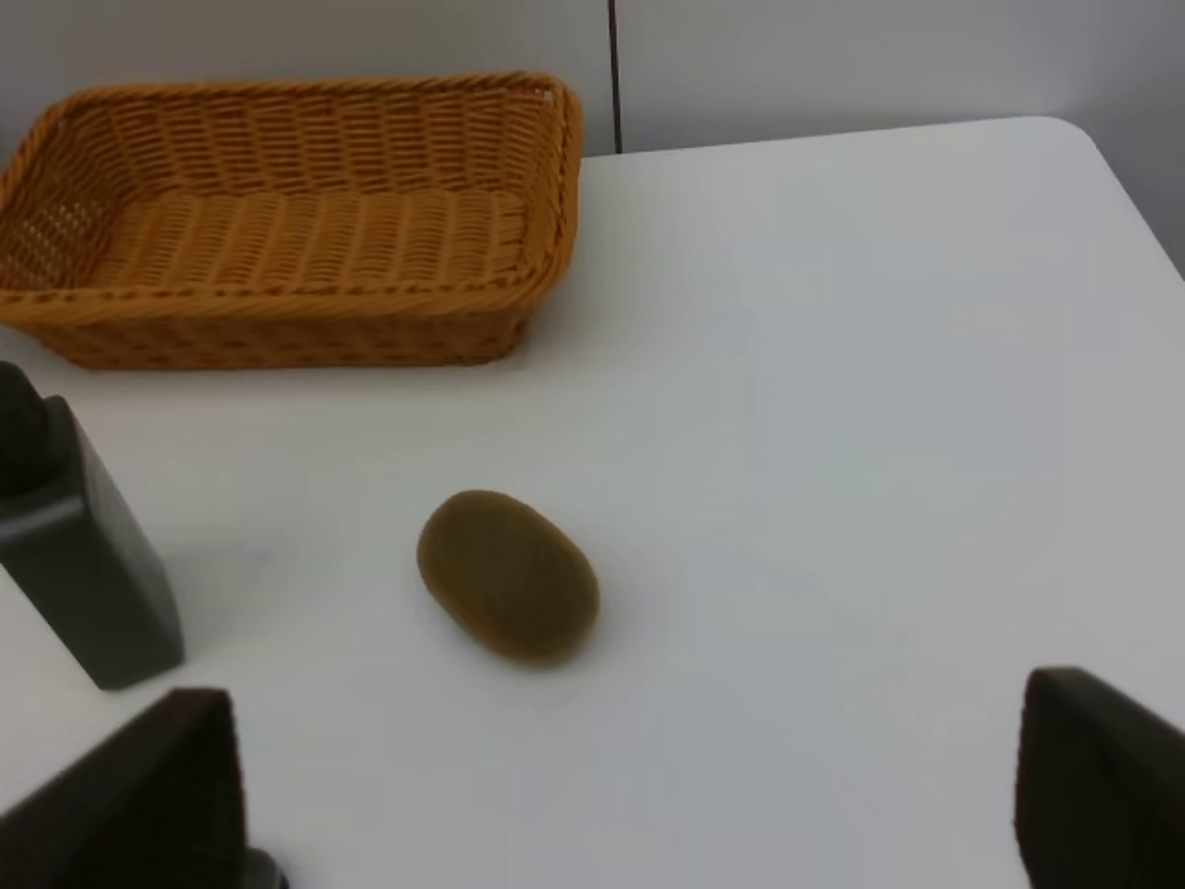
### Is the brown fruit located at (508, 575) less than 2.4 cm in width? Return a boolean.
false

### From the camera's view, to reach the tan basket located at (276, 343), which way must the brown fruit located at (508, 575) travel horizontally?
left

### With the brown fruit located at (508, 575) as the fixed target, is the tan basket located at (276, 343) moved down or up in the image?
down

